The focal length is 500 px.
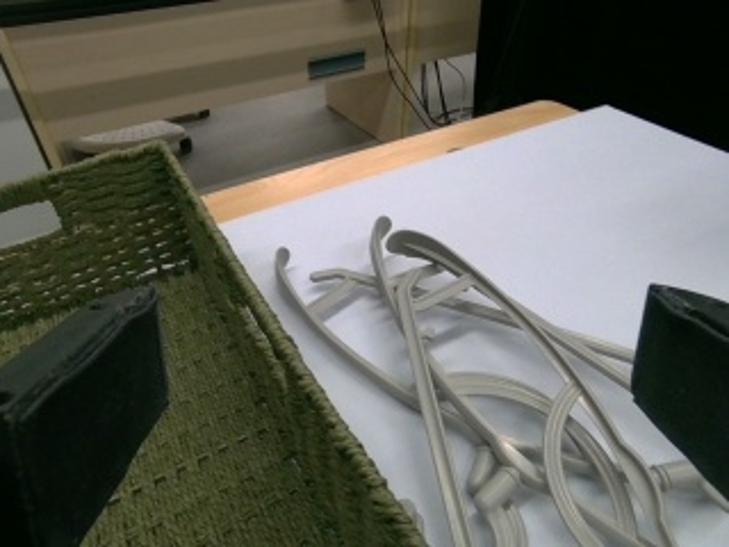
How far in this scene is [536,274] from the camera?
1.417 feet

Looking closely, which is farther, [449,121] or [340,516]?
[449,121]

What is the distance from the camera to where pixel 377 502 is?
0.158 meters

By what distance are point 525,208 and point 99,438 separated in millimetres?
493

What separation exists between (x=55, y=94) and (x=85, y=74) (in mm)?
91

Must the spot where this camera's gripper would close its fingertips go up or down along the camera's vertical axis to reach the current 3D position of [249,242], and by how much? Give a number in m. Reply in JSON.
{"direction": "up", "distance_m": 0.036}

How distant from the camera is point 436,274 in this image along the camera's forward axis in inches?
16.84

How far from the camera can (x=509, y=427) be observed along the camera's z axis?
0.315m

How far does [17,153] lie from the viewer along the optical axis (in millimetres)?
1238

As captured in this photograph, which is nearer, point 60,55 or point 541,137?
point 541,137

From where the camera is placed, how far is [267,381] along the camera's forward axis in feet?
0.912

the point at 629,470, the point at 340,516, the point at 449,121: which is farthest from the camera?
the point at 449,121

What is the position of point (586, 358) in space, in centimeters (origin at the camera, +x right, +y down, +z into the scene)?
(15.0, 5.8, 33.9)

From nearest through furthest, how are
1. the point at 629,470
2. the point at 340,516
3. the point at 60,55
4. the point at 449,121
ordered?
1. the point at 340,516
2. the point at 629,470
3. the point at 60,55
4. the point at 449,121

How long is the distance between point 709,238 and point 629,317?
15.8 centimetres

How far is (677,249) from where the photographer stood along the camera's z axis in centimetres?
46.2

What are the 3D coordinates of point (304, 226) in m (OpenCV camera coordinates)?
(-0.060, -0.046, 0.485)

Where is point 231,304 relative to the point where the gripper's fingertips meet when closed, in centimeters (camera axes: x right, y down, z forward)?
(-8.8, 1.1, 18.8)

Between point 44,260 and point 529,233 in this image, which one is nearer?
point 44,260

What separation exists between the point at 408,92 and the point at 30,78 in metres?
1.151

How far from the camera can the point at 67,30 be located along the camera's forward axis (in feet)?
3.856

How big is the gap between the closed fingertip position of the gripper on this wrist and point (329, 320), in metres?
0.278

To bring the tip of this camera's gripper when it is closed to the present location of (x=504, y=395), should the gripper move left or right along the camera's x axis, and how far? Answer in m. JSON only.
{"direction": "right", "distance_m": 0.083}

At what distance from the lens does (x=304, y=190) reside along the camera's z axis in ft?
1.827

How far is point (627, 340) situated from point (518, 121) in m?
0.418

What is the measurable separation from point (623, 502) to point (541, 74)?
3.794 ft

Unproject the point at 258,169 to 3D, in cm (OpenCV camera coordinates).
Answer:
(-39.3, -38.3, 181.4)
